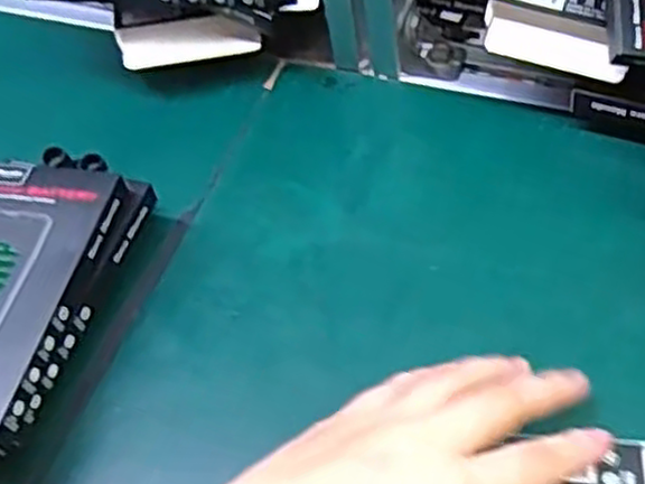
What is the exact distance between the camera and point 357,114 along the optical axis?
449 millimetres

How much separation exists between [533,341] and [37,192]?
0.234 m

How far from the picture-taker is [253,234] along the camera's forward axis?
399mm

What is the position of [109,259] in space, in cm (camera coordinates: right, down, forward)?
(-9.3, 0.9, 37.4)

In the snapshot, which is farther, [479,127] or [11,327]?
[479,127]

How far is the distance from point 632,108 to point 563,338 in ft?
0.436

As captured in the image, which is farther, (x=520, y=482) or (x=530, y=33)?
(x=530, y=33)

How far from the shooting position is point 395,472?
0.841 feet

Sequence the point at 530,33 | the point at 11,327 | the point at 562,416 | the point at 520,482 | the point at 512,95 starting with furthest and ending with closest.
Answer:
the point at 512,95, the point at 530,33, the point at 11,327, the point at 562,416, the point at 520,482

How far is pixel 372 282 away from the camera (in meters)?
0.368

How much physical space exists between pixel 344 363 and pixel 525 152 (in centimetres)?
15.6

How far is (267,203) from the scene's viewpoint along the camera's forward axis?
41.0 cm

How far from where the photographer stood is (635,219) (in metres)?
0.374

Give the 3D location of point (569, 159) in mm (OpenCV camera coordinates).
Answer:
(131, -44, 402)

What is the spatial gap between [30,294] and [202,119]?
148 millimetres

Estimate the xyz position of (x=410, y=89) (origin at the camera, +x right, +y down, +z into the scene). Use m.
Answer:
(0.052, -0.088, 0.455)

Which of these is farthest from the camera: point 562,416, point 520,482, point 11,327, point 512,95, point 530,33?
point 512,95

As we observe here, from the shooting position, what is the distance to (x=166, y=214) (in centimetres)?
41.0

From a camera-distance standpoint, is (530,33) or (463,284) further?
(530,33)

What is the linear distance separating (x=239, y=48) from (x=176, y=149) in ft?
0.233

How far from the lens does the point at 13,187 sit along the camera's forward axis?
0.382 m

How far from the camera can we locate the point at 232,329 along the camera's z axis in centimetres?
36.6

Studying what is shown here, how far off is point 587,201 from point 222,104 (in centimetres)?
21.0
